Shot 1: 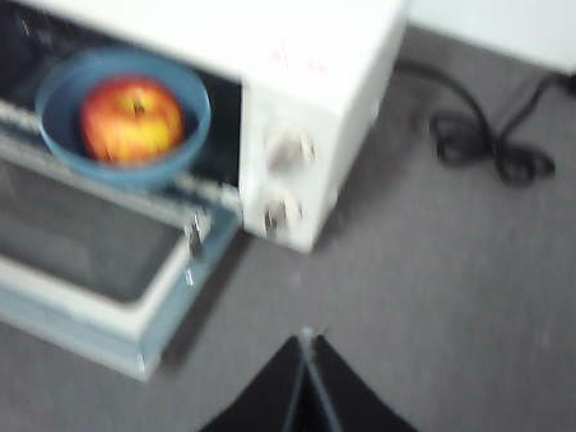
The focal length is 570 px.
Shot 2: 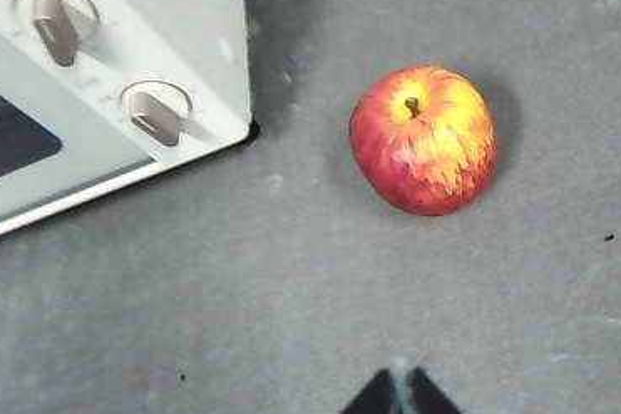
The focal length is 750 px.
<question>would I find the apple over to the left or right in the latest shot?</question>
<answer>Right</answer>
